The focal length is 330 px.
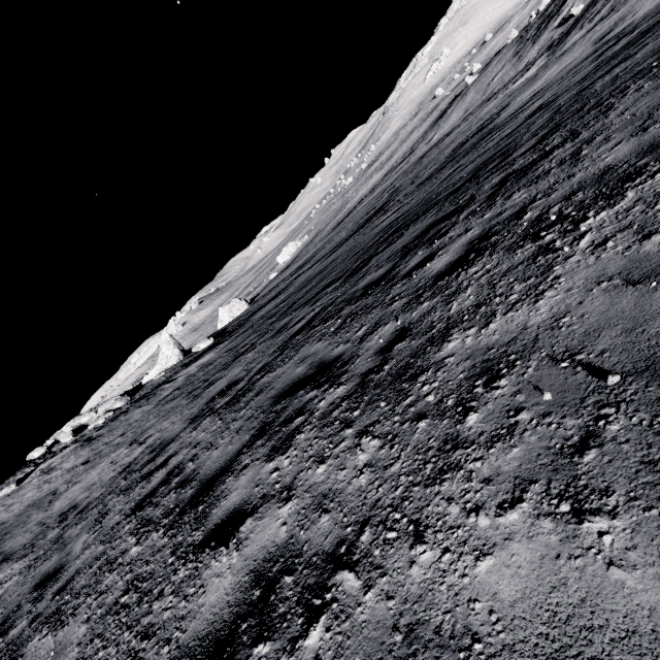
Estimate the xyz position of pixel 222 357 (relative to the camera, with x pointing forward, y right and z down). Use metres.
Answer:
(12.88, -4.21, 1.07)

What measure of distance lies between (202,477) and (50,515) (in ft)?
30.3

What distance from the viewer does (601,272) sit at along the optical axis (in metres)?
2.13

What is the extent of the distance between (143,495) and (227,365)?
216 inches

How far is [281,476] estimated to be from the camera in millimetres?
2873

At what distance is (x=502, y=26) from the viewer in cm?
7656

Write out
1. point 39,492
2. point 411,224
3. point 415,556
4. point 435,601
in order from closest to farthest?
point 435,601, point 415,556, point 411,224, point 39,492

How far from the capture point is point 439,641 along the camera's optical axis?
1.20 meters

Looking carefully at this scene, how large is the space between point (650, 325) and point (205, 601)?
3.15 m

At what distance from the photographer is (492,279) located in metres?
3.06

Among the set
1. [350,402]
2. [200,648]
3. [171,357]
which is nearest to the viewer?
[200,648]

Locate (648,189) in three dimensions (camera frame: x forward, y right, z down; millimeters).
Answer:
(2510, 2420, -1071)

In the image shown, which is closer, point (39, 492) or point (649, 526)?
point (649, 526)

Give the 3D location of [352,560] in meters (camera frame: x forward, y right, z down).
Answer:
(1.72, 0.12, 1.20)

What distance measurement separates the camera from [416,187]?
16766 millimetres

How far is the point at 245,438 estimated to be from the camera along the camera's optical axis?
4.20 m

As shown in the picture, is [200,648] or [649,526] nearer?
[649,526]

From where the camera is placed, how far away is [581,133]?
4.72 meters

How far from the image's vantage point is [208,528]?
120 inches

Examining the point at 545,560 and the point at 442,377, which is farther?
the point at 442,377

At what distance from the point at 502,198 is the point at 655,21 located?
38.5 feet

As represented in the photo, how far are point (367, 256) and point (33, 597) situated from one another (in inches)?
371

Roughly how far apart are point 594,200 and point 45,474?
20.7 metres
